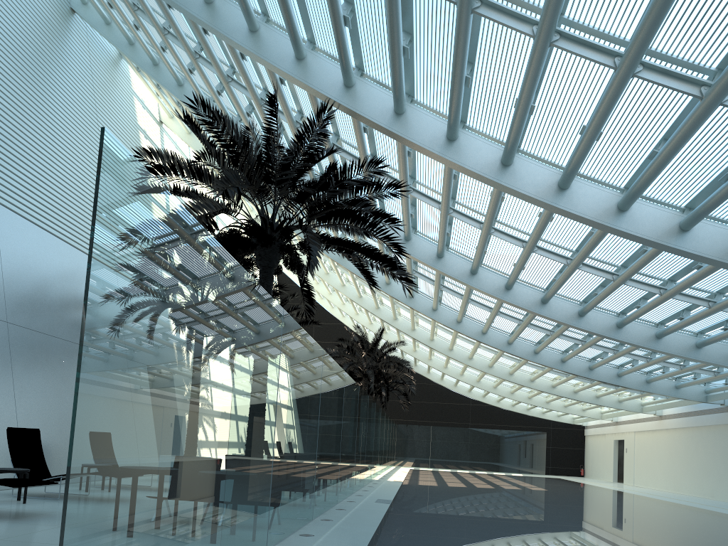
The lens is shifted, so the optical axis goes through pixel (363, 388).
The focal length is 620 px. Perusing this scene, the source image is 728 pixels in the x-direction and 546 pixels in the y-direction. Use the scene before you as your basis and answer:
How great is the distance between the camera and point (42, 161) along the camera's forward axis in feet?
47.9

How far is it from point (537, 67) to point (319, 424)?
18.5 ft

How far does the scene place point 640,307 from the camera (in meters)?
13.7

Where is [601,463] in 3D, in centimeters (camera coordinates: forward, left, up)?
(3540, -1358, -431)

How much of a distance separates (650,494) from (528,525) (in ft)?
48.2

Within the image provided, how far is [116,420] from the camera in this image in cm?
325

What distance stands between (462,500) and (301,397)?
27.8ft

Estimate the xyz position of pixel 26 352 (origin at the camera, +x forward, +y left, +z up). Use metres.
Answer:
(12.73, 6.93, 0.74)

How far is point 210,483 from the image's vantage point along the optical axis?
4751 millimetres

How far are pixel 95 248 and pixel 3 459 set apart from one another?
10268mm

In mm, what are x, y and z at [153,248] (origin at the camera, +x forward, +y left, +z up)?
(3582, 1218, 808)

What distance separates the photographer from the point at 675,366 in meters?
18.1

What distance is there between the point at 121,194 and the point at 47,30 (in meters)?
16.7

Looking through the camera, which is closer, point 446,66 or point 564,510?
point 446,66

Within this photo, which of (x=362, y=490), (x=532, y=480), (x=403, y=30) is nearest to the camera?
(x=403, y=30)

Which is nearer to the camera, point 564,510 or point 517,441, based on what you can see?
point 564,510

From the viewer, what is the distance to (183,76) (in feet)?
56.2

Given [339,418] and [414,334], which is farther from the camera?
[414,334]

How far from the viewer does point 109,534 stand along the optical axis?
10.6ft

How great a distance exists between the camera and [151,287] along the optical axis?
3580 mm

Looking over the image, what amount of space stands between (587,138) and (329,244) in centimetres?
430

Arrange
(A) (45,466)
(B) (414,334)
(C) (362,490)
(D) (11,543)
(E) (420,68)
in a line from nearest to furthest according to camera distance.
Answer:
1. (D) (11,543)
2. (E) (420,68)
3. (A) (45,466)
4. (C) (362,490)
5. (B) (414,334)

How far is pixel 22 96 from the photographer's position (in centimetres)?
1423
